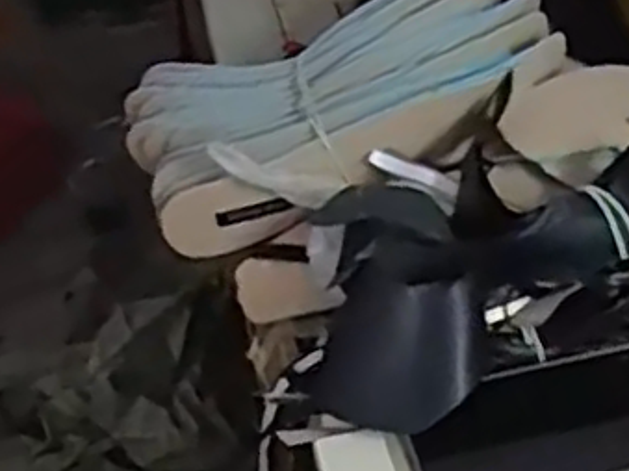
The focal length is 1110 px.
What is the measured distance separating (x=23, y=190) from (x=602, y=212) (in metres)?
1.453

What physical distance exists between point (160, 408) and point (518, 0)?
24.36 inches

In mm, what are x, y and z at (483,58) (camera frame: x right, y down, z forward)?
(101, -106, 652)

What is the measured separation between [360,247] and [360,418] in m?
0.091

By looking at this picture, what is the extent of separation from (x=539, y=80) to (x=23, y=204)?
136.8 centimetres

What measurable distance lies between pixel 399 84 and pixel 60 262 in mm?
1244

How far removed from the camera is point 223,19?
0.911 m

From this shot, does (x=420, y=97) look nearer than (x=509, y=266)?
No

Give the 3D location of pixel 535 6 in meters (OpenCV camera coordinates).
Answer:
(0.137, -0.142, 0.673)

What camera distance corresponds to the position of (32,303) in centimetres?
167.7

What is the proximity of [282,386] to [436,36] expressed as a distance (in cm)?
23.3

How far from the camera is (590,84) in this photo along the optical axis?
653mm

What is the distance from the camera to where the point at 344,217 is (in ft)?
1.963

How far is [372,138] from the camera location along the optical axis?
0.640 m

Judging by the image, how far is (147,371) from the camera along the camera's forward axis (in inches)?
45.83

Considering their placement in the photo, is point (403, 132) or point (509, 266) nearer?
point (509, 266)

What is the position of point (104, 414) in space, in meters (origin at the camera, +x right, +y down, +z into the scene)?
(-0.210, 0.182, 1.161)

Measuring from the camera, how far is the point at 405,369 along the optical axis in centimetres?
52.4

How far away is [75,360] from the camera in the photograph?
50.73 inches

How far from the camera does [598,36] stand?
2.349 feet
